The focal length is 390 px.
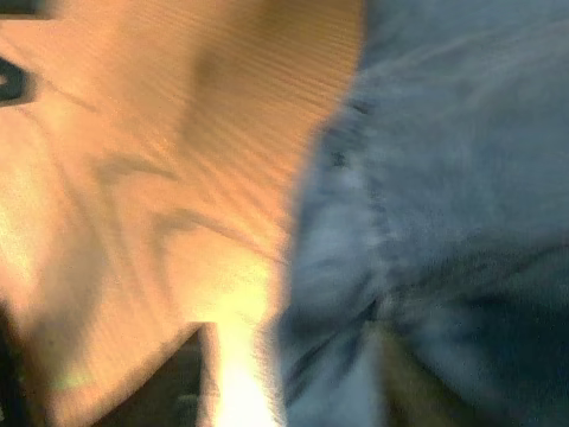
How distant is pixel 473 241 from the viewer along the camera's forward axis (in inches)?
6.06

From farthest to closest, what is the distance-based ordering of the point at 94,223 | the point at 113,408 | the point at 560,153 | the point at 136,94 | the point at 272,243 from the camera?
the point at 136,94
the point at 94,223
the point at 272,243
the point at 560,153
the point at 113,408

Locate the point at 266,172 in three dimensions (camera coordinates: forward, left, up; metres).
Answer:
(0.223, 0.010, 0.024)

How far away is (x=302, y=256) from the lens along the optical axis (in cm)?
19.4

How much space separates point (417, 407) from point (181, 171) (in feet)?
0.749

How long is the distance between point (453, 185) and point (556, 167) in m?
0.037

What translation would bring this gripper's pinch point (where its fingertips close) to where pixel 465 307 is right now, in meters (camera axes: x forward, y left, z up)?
(0.054, -0.070, -0.002)

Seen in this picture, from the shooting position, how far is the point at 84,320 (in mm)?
275

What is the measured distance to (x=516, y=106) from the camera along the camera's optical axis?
0.159 m

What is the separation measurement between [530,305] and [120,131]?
308mm

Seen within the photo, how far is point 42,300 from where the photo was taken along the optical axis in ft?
1.022

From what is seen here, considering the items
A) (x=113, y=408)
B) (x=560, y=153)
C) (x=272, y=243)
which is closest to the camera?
(x=113, y=408)

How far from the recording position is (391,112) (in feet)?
0.624

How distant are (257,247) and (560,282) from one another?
0.136 m

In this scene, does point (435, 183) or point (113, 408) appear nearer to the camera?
point (113, 408)

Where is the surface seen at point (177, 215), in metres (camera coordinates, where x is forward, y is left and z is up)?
(0.254, 0.070, -0.001)

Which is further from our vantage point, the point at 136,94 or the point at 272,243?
the point at 136,94

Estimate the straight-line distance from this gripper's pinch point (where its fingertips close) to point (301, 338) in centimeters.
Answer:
9.1

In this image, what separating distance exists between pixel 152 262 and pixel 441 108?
19.5 cm

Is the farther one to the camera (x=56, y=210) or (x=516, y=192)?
(x=56, y=210)

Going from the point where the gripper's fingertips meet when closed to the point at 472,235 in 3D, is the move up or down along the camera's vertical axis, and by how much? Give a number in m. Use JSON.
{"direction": "up", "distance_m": 0.026}

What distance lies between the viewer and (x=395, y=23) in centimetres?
20.4

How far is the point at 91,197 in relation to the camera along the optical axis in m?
0.316

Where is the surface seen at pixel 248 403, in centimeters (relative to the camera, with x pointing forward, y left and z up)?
(18.8, 1.8, -9.3)

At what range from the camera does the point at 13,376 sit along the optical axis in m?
0.298

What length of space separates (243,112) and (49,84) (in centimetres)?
31.1

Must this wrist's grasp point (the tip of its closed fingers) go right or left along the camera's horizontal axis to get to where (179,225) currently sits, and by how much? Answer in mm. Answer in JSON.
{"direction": "left", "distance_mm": 68}
